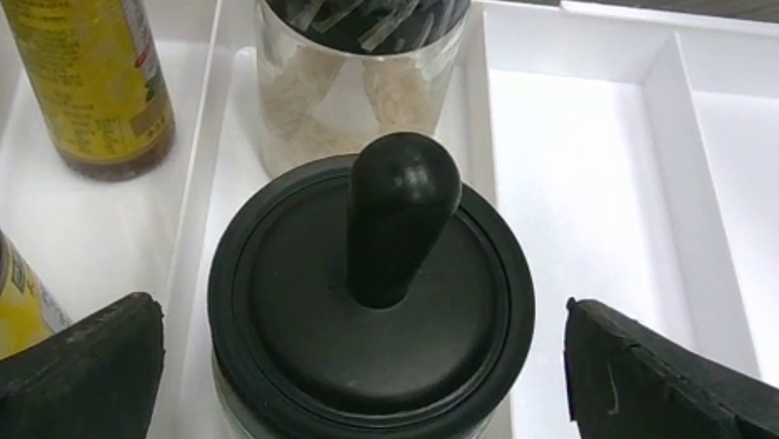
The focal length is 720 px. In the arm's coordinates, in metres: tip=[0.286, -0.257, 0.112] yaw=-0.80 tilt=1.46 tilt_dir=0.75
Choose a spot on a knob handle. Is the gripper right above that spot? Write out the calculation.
Knob handle: at (407, 189)
Spot straight below the gripper: (362, 318)
Gap right in the image: about 0.000 m
Gap up in the image: about -0.008 m, ignoring height (the point only appears above the landing spot because of the viewpoint)
Image right, in the arm's axes = (cos(yaw), sin(yaw)) = (cos(-0.80), sin(-0.80)) = (0.697, -0.717)
Image up, in the arm's axes = (-sin(yaw), cos(yaw)) = (0.717, 0.697)
Move = gap right * image right + gap up * image up = 0.000 * (0.697, -0.717) + (-0.008) * (0.717, 0.697) = (-0.006, -0.006) m
Target = tip + move = (0.286, -0.257) + (-0.006, -0.006) = (0.280, -0.263) m
Length of the move = sqrt((-0.006)^2 + (-0.006)^2) = 0.008 m
Lined up (within 0.02 m)? 0.008 < 0.02, so yes
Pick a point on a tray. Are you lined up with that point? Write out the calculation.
Tray: at (686, 147)
Spot straight below the gripper: (362, 318)
Gap right in the image: about 0.131 m
Gap up in the image: about 0.112 m
Image right, in the arm's axes = (cos(yaw), sin(yaw)) = (cos(-0.80), sin(-0.80)) = (0.697, -0.717)
Image up, in the arm's axes = (-sin(yaw), cos(yaw)) = (0.717, 0.697)
Move = gap right * image right + gap up * image up = 0.131 * (0.697, -0.717) + 0.112 * (0.717, 0.697) = (0.172, -0.016) m
Target = tip + move = (0.286, -0.257) + (0.172, -0.016) = (0.458, -0.273) m
Length of the move = sqrt(0.172^2 + (-0.016)^2) = 0.173 m
Lined up (within 0.02 m)? 0.173 >= 0.02, so no
